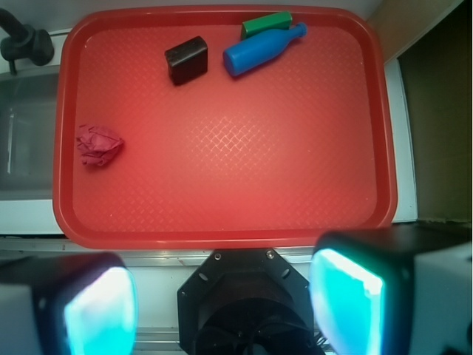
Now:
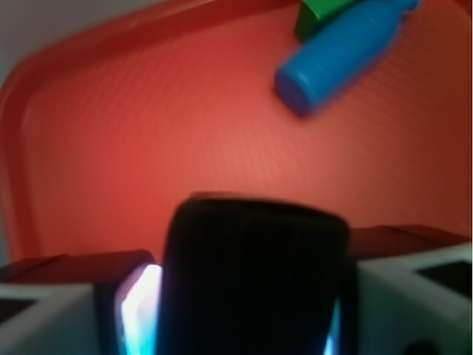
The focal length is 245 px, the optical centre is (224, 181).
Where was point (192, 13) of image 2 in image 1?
[192, 17]
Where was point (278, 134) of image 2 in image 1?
[220, 85]
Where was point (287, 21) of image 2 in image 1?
[238, 33]
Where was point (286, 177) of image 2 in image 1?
[219, 106]
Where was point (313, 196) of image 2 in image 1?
[230, 118]
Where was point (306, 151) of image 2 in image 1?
[232, 96]
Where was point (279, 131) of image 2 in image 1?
[221, 83]
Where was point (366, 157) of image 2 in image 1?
[261, 105]
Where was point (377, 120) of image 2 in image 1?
[270, 89]
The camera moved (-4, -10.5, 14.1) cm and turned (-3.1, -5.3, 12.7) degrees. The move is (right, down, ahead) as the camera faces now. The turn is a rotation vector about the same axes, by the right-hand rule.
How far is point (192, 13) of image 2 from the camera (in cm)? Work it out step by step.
Match in image 1: (192, 17)
Lens distortion: too large to triangulate
Depth ≈ 15.6 cm
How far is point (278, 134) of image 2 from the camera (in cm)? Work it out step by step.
Match in image 1: (220, 85)
Lens distortion: small
Without the rotation = (220, 85) rotated by (3.1, 5.3, -12.7) degrees = (220, 70)
Parallax in y = 70 − 134 = -64 px
Pixels from centre = 70 − 181 = -111 px
Depth = (focal length × move down − pixels from centre × move ahead) ÷ parallax = (245 × (-10.5) − (-111) × 14.1) ÷ (-64) = (-2572.5 − (-1565.1)) ÷ (-64) = -1007.4 ÷ (-64) = 15.7 cm
